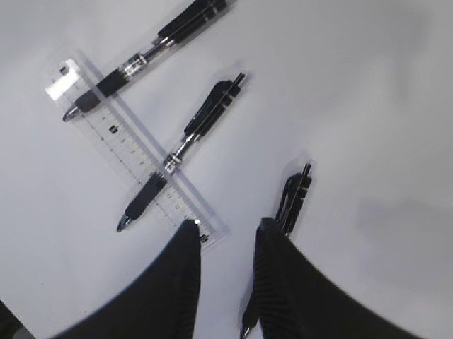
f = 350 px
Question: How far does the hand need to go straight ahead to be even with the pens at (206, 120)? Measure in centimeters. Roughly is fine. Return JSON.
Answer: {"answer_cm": 13}

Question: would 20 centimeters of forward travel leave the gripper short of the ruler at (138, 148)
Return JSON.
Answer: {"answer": false}

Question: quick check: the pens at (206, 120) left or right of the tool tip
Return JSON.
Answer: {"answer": "left"}

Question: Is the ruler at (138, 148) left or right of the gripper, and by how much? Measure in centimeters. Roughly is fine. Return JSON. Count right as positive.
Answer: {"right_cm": -6}

